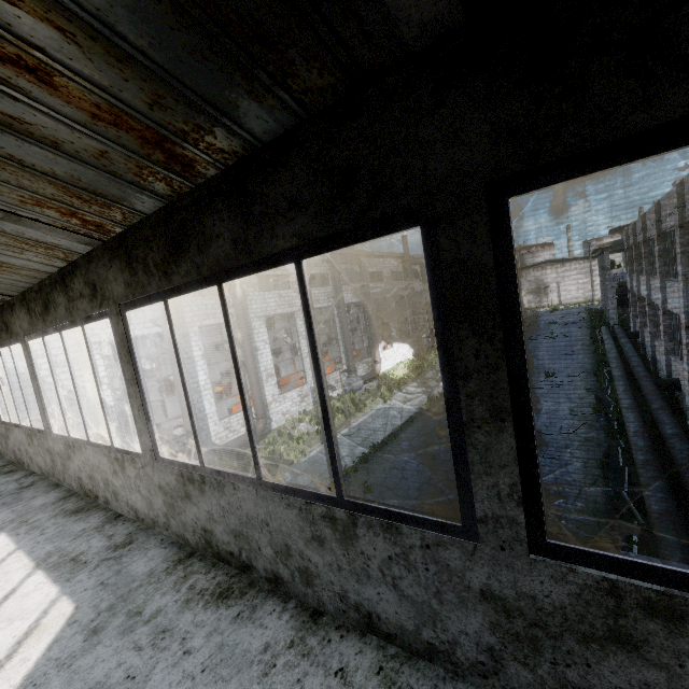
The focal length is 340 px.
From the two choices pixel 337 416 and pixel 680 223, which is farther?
pixel 337 416

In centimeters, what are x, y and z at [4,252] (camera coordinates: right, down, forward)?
(-334, -90, 338)

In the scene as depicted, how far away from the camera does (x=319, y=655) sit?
6.61 ft

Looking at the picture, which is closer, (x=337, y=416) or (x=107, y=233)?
(x=107, y=233)

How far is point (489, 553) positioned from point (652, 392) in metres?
16.8

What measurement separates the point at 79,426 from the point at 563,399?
2217cm

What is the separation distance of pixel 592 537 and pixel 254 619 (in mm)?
9675

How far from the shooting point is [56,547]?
362 centimetres

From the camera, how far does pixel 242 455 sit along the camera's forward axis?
17.2 meters

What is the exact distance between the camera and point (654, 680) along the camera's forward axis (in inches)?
50.5

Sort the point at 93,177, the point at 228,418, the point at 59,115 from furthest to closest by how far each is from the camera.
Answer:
the point at 228,418, the point at 93,177, the point at 59,115

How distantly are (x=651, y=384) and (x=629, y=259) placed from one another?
16960 millimetres

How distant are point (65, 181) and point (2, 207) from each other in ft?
2.59

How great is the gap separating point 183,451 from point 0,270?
14.5 metres

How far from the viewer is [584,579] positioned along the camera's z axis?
1.35 m

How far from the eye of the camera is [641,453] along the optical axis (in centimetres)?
962

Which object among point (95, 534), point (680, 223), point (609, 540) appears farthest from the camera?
point (680, 223)

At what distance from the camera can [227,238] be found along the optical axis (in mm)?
2154

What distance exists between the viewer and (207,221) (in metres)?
2.23

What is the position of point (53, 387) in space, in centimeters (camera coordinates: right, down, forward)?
(-1080, 158, 1277)

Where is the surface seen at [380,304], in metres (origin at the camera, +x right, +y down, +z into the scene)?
(3.74, -4.19, 35.75)

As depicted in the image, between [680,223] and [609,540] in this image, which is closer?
[609,540]

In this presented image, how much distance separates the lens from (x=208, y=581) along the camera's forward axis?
2750mm
